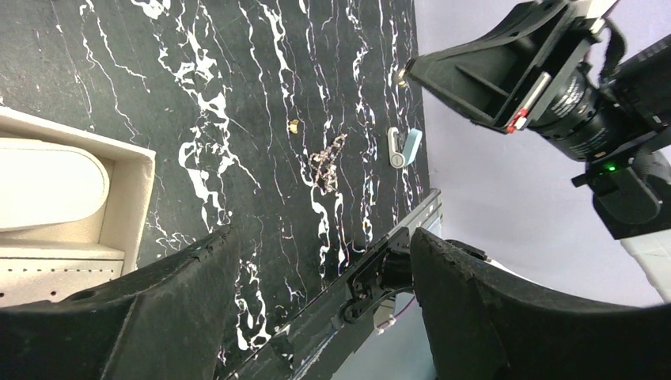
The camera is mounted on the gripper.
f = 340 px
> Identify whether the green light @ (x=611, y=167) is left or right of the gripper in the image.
right
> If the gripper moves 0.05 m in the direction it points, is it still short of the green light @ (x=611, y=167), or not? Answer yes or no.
Yes.
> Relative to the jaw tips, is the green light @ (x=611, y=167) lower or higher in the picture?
Higher.
